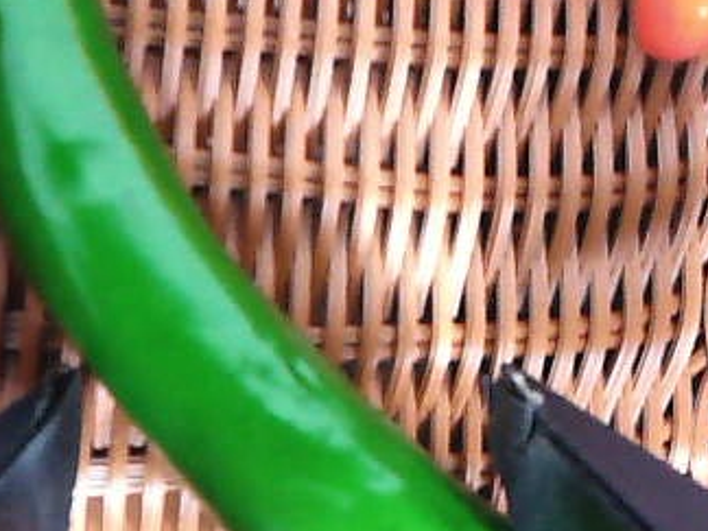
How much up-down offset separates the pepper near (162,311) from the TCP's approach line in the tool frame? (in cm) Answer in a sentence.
That's 1.8 centimetres up, gripper frame.

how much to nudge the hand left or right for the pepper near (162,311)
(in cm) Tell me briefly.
Maybe 1.5 centimetres to the left.

